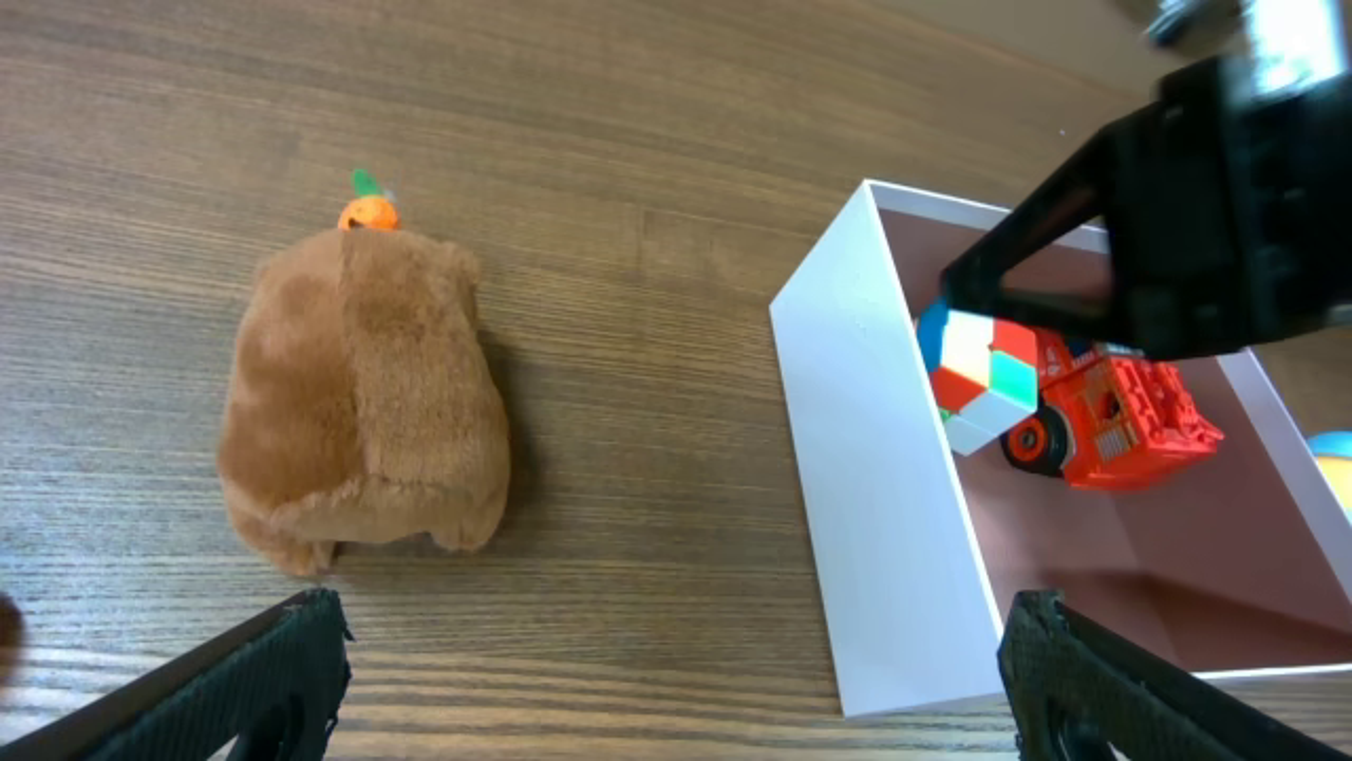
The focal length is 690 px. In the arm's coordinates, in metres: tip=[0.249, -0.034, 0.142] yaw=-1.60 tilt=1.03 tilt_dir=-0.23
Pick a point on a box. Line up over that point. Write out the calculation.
Box: at (1205, 561)
Where the gripper would land: (523, 718)
Error right in the picture ≈ 0.287 m
Error up in the picture ≈ 0.068 m
Picture right, in the arm's axes = (cos(yaw), sin(yaw)) = (cos(-1.60), sin(-1.60)) = (-0.029, -1.000)
Picture up, in the arm's axes = (-sin(yaw), cos(yaw)) = (1.000, -0.029)
Move = error right × picture right + error up × picture up = 0.287 × (-0.029, -1.000) + 0.068 × (1.000, -0.029) = (0.060, -0.289) m
Goal = tip + move = (0.249, -0.034) + (0.060, -0.289) = (0.309, -0.323) m
Distance to move = √(0.060² + (-0.289)²) = 0.295 m
Lined up to begin with (within 0.02 m)? 0.295 ≥ 0.02, so no
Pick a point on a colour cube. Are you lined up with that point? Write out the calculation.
Colour cube: at (979, 349)
Where the gripper would land: (523, 718)
Error right in the picture ≈ 0.176 m
Error up in the picture ≈ 0.149 m
Picture right, in the arm's axes = (cos(yaw), sin(yaw)) = (cos(-1.60), sin(-1.60)) = (-0.029, -1.000)
Picture up, in the arm's axes = (-sin(yaw), cos(yaw)) = (1.000, -0.029)
Move = error right × picture right + error up × picture up = 0.176 × (-0.029, -1.000) + 0.149 × (1.000, -0.029) = (0.144, -0.180) m
Goal = tip + move = (0.249, -0.034) + (0.144, -0.180) = (0.393, -0.214) m
Distance to move = √(0.144² + (-0.180)²) = 0.231 m
Lined up (within 0.02 m)? 0.231 ≥ 0.02, so no
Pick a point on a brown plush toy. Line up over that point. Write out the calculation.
Brown plush toy: at (364, 440)
Where the gripper would land: (523, 718)
Error right in the picture ≈ -0.057 m
Error up in the picture ≈ 0.057 m
Picture right, in the arm's axes = (cos(yaw), sin(yaw)) = (cos(-1.60), sin(-1.60)) = (-0.029, -1.000)
Picture up, in the arm's axes = (-sin(yaw), cos(yaw)) = (1.000, -0.029)
Move = error right × picture right + error up × picture up = -0.057 × (-0.029, -1.000) + 0.057 × (1.000, -0.029) = (0.059, 0.055) m
Goal = tip + move = (0.249, -0.034) + (0.059, 0.055) = (0.308, 0.021) m
Distance to move = √(0.059² + 0.055²) = 0.081 m
Lined up to begin with (within 0.02 m)? 0.081 ≥ 0.02, so no
